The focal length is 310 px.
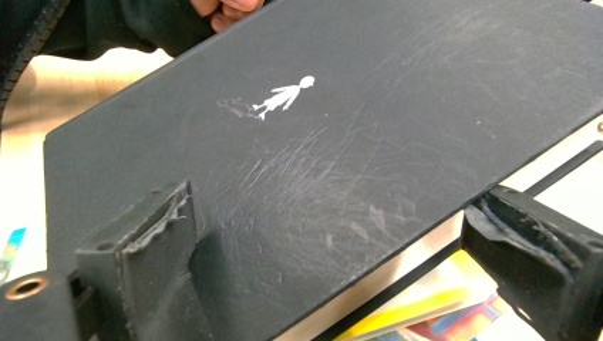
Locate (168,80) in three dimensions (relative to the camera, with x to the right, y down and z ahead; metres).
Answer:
(-0.069, -0.047, 0.160)

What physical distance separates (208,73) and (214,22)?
0.374 feet

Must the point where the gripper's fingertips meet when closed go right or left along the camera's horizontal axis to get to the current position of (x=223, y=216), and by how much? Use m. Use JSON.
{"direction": "left", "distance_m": 0.032}

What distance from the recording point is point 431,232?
80 millimetres

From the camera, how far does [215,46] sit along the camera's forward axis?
0.166 metres

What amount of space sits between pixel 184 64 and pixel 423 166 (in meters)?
0.135

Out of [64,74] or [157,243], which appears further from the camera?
[64,74]

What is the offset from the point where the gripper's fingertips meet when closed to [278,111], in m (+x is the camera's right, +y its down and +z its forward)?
(-0.018, -0.029, 0.006)

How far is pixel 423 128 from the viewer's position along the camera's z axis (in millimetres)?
95

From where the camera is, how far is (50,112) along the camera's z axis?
308mm

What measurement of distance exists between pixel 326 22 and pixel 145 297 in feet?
0.458

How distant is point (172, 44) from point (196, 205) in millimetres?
212

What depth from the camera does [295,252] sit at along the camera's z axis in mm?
84

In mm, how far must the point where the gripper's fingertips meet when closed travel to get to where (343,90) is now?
37

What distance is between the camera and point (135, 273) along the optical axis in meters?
0.060

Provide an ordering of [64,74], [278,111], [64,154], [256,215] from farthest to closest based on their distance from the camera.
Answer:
[64,74] > [64,154] > [278,111] > [256,215]

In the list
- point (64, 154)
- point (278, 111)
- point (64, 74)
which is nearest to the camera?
point (278, 111)

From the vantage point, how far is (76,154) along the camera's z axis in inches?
5.55

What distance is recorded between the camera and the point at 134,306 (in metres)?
0.059

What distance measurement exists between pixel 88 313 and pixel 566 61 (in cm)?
14.0

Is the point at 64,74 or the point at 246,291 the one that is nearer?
the point at 246,291

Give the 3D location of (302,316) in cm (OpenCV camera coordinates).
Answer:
(0.0, 3.6, 7.7)

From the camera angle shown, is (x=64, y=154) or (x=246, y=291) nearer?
(x=246, y=291)

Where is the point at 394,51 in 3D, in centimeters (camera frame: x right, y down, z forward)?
(3.6, -4.6, 11.9)

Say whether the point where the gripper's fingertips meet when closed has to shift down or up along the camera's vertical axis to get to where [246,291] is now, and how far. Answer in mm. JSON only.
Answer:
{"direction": "down", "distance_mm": 26}

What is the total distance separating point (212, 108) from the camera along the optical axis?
0.433 feet
